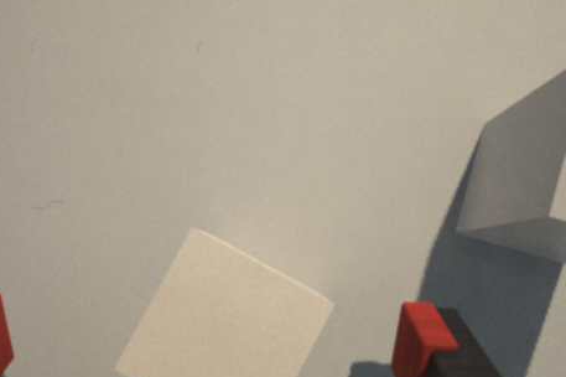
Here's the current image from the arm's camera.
<question>Compute the distance along the gripper's forward axis from the finger tips to the spot at (77, 199).
a. 35 millimetres b. 5 millimetres c. 18 millimetres d. 9 millimetres</question>
<answer>a.</answer>
<question>Compute the distance along the gripper's forward axis from the finger tips to the spot at (57, 129).
a. 15 millimetres b. 79 millimetres c. 45 millimetres d. 26 millimetres</question>
<answer>c.</answer>
<question>Compute the distance along the gripper's forward axis from the finger tips to the spot at (112, 61).
a. 80 millimetres b. 25 millimetres c. 54 millimetres d. 36 millimetres</question>
<answer>c.</answer>
<question>Alignment to the spot at (57, 129), two components please: lateral and vertical.
a. 45 millimetres left, then 37 millimetres down b. 45 millimetres left, then 37 millimetres up c. 45 millimetres right, then 37 millimetres down d. 45 millimetres right, then 37 millimetres up</question>
<answer>b.</answer>
